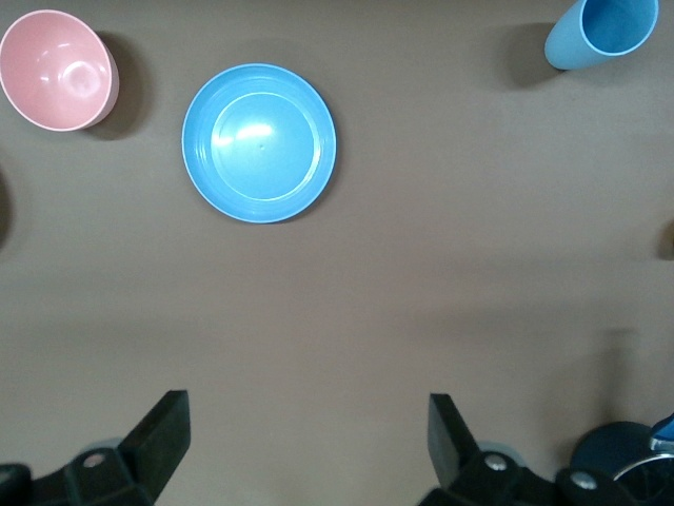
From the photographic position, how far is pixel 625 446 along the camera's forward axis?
551mm

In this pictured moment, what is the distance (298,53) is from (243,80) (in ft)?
0.261

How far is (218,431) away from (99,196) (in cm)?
38.8

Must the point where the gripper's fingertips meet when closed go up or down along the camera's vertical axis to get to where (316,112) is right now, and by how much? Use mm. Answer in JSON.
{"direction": "up", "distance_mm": 243}

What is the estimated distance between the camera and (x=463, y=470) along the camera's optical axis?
10.4cm

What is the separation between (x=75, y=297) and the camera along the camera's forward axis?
590 millimetres

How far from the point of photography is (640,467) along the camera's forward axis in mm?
516

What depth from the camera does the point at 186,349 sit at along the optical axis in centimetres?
60.1

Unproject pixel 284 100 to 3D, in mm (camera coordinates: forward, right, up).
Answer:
(528, -71, 200)

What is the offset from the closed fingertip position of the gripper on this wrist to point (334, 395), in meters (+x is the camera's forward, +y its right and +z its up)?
(0.446, 0.003, -0.152)

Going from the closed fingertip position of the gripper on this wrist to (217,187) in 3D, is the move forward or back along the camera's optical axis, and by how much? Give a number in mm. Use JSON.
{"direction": "forward", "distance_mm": 380}

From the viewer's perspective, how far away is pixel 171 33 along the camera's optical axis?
0.523 meters

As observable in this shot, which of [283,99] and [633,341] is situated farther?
[633,341]

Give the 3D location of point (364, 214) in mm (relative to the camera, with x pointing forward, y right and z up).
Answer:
(560, 34, 55)

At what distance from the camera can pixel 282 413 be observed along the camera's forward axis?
0.617m

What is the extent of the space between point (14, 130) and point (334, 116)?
435 mm

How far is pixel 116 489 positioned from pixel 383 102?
519 mm

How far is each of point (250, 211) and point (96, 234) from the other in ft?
0.746

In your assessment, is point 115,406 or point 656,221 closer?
point 656,221

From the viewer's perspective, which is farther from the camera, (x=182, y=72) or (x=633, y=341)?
(x=633, y=341)

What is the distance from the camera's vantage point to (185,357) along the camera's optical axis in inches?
23.76

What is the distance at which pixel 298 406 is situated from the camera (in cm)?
61.4

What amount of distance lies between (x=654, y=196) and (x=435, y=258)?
0.306 metres

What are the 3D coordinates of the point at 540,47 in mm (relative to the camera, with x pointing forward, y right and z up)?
(517, 257, 264)

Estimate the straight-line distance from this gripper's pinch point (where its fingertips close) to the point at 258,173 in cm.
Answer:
42.9
